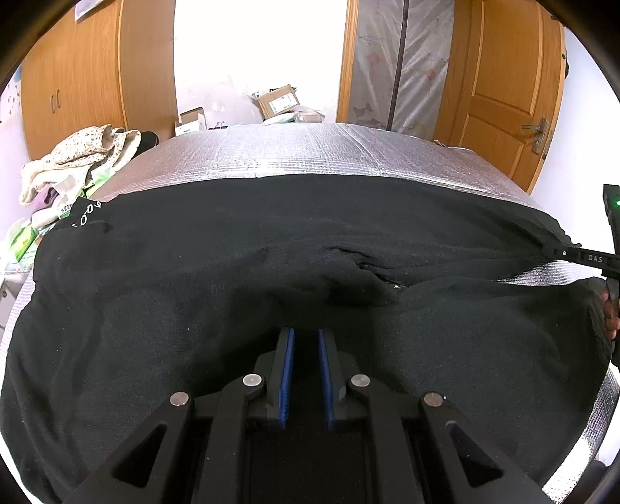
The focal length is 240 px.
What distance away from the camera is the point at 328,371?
8.2 centimetres

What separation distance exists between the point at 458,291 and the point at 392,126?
1.75m

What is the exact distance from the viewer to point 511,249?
7.76 inches

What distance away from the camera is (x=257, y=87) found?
39.41 inches

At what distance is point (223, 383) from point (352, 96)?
1.71 m

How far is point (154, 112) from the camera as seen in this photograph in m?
0.78

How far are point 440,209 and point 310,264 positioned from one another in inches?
7.20

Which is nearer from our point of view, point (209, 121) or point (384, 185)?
point (384, 185)

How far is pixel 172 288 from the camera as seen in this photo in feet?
0.40

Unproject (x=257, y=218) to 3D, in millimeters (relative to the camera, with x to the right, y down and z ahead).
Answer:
(-40, -42, 182)

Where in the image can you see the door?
(504, 89)

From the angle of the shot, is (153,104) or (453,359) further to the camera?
(153,104)

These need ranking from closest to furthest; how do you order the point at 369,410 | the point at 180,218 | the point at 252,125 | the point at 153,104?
the point at 369,410, the point at 180,218, the point at 252,125, the point at 153,104

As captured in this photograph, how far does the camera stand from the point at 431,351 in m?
0.12

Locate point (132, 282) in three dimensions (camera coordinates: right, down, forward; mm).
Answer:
(-116, 6, 126)

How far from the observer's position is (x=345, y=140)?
1.234 feet

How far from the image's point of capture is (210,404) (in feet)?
0.22

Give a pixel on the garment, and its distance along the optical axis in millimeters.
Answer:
[194, 279], 127 millimeters

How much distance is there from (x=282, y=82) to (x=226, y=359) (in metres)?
1.40
